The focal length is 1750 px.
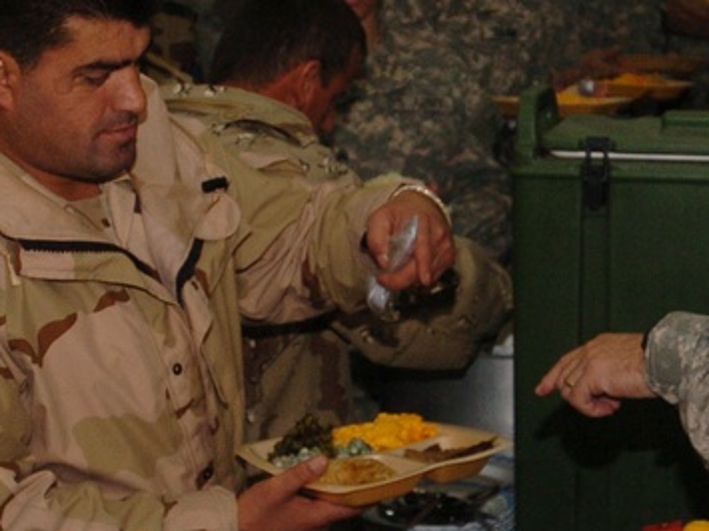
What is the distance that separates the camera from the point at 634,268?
9.61ft

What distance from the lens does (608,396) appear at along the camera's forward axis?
2.41 metres

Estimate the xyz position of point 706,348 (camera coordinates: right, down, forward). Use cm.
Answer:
(45, 11, 225)

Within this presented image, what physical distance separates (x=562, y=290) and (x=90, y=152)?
949mm

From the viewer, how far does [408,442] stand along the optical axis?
2506 millimetres

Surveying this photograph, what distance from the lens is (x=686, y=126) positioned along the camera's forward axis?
296 centimetres

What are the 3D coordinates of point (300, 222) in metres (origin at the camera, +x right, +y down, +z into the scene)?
(-0.09, -0.07, 2.79)

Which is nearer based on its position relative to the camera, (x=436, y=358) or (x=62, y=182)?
(x=62, y=182)

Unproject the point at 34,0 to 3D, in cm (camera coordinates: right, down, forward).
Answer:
(-42, -35, 232)

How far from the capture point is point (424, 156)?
4.56 metres

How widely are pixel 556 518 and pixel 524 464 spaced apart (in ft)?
0.36

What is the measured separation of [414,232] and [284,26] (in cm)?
75

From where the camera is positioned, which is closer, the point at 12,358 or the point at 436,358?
the point at 12,358

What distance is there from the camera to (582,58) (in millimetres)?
5285

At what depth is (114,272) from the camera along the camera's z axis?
2351 mm

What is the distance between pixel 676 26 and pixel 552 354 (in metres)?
2.66

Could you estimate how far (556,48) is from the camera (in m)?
5.30

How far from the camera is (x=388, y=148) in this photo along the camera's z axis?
15.0 feet

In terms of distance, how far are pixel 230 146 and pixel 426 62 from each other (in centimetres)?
177

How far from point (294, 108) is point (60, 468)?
1.10 m
